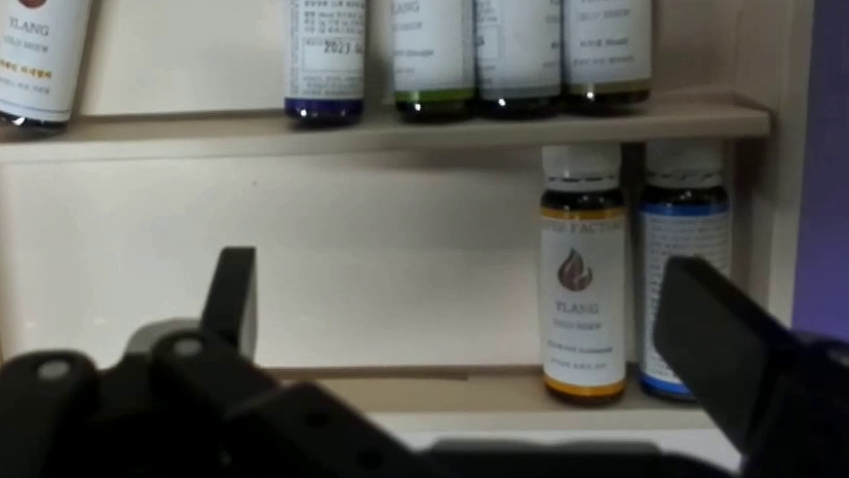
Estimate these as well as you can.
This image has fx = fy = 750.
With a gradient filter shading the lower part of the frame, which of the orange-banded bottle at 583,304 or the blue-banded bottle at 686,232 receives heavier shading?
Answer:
The orange-banded bottle.
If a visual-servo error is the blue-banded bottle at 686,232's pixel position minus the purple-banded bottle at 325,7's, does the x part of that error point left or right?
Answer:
Right.
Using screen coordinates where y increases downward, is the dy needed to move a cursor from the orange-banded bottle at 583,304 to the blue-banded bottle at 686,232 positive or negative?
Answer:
Negative.
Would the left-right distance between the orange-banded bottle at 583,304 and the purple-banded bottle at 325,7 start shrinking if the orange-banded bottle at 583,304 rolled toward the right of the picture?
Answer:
No.
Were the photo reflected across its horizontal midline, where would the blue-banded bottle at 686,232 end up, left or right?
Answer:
Right.
